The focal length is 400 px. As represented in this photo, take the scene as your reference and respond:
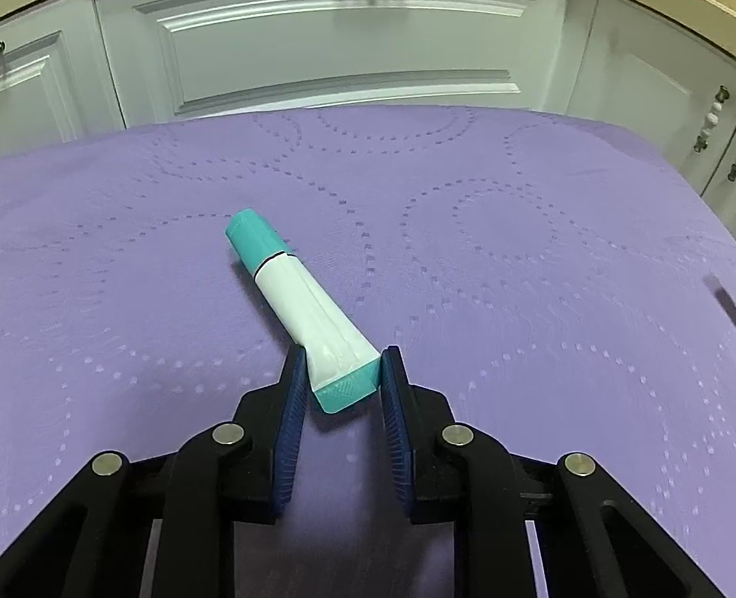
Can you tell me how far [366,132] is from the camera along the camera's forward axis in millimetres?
252

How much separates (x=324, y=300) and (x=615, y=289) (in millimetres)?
149

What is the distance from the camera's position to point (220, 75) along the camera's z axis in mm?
488

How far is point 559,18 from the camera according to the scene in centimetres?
58.3

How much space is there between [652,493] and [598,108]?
750 millimetres

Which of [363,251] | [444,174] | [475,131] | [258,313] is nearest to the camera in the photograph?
[258,313]

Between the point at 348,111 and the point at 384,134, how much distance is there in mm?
42

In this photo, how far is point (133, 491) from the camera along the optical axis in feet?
0.216

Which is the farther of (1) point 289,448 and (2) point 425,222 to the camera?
(2) point 425,222

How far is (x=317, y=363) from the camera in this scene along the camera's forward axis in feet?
0.404

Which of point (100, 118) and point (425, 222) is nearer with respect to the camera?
point (425, 222)

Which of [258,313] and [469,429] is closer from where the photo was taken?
[469,429]

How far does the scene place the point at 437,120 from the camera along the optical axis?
266 millimetres

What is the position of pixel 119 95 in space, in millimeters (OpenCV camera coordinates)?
(-359, -287, 446)

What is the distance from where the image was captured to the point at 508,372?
153 millimetres

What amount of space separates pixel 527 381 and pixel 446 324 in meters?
0.042

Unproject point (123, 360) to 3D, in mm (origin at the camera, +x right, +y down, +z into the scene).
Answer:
(-99, 28, 142)

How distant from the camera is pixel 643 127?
1.775 feet

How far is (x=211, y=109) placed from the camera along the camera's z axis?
20.72 inches

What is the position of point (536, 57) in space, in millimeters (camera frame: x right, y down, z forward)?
(345, -471, 647)

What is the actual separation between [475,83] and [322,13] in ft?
1.087

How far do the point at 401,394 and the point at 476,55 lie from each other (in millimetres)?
707

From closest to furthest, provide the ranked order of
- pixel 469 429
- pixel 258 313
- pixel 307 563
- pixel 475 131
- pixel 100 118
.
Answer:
1. pixel 469 429
2. pixel 307 563
3. pixel 258 313
4. pixel 475 131
5. pixel 100 118
